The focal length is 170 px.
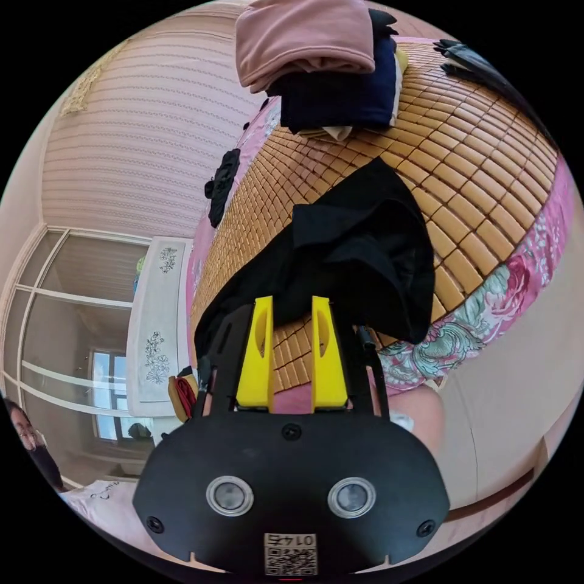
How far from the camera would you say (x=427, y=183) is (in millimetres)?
143

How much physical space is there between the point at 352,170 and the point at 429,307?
9.79 inches

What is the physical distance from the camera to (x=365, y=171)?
203mm

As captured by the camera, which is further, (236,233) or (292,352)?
(236,233)

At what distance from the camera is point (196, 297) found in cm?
128.8

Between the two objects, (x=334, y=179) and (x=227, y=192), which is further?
(x=227, y=192)

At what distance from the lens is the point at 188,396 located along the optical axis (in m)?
0.83

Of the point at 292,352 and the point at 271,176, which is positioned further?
the point at 271,176

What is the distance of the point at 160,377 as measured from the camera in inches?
42.81

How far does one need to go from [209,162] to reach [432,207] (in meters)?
2.21

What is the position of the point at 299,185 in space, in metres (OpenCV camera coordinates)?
(0.014, -0.262, 0.346)

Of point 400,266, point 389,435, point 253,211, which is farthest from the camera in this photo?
point 253,211

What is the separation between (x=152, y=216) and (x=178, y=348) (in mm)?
1719

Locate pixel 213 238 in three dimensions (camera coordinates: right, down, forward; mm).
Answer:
(-533, -401, 1025)

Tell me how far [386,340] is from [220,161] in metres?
2.23

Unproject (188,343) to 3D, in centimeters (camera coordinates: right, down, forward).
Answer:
(-97.4, 41.4, 136.9)

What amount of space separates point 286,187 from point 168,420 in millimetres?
1826

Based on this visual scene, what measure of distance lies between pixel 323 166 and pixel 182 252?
89.21 inches

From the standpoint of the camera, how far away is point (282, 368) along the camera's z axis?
0.32 meters

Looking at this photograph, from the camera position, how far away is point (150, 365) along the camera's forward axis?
1.09 meters

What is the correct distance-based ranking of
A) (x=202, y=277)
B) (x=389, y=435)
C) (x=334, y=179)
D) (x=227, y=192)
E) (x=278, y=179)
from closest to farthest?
(x=389, y=435) → (x=334, y=179) → (x=278, y=179) → (x=227, y=192) → (x=202, y=277)

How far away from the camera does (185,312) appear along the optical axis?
153.5cm

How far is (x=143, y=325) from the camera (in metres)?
1.22
